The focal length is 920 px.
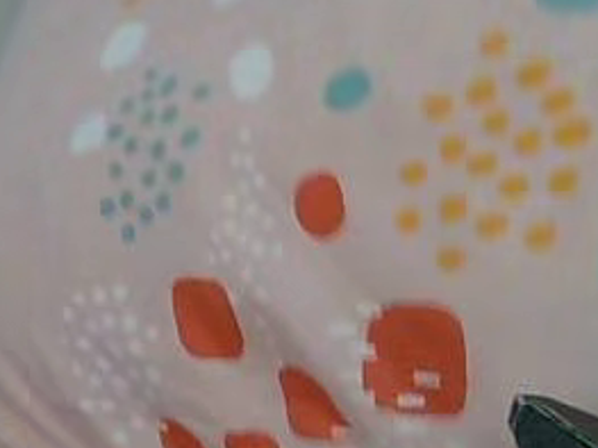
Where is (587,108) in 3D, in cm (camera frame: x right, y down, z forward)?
(6.9, -2.8, 23.8)

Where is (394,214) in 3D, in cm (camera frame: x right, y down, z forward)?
(2.6, -0.2, 26.7)

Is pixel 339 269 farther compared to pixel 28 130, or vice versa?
pixel 28 130

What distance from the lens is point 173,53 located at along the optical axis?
0.345 metres

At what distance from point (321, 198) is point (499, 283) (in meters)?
0.064

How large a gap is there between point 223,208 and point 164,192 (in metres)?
0.030

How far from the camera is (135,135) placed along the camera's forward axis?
0.342 meters

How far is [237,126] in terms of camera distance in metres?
0.311

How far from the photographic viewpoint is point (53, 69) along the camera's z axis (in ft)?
1.335

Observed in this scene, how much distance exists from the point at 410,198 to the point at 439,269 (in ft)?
0.074

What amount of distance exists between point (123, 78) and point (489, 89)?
0.159 meters

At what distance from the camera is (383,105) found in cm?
27.7

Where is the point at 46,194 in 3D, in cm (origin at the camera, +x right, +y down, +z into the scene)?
(-10.5, -1.3, 37.6)

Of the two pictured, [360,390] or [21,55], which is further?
[21,55]

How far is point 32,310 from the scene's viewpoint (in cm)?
37.5

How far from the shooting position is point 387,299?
26.6cm

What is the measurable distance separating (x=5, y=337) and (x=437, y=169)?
0.224 metres

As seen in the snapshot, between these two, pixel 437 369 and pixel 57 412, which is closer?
pixel 437 369

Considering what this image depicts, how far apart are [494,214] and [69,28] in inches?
9.52

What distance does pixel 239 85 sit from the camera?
1.036 ft

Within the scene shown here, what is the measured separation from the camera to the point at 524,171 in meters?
0.245
